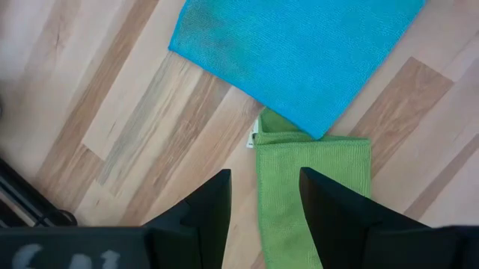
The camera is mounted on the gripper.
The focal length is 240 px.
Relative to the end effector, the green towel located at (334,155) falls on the right.
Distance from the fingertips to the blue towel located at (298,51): 18 centimeters.
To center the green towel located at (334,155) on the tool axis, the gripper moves 8 centimeters right and 4 centimeters down.
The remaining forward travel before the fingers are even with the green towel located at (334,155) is 12 centimeters.
